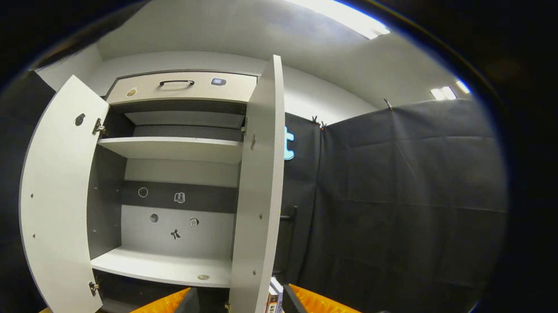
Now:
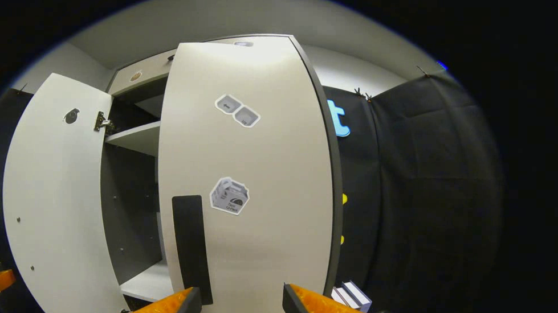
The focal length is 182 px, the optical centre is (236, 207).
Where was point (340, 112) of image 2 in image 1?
[290, 138]
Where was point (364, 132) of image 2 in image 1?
[307, 157]
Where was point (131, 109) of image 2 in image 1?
[119, 117]
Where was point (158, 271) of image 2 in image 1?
[123, 253]
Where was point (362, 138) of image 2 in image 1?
[304, 162]
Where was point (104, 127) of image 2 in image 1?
[99, 131]
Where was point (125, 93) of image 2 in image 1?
[120, 104]
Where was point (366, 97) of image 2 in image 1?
[321, 125]
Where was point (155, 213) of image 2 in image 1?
[121, 205]
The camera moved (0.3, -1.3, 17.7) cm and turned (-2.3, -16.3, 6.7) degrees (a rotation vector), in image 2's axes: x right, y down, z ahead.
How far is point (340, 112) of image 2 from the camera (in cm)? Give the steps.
In image 1: (290, 138)
Lens distortion: too large to triangulate
Estimated depth ≈ 81.5 cm
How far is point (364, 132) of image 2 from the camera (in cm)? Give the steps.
In image 1: (307, 157)
Lens distortion: too large to triangulate
Estimated depth ≈ 81.6 cm
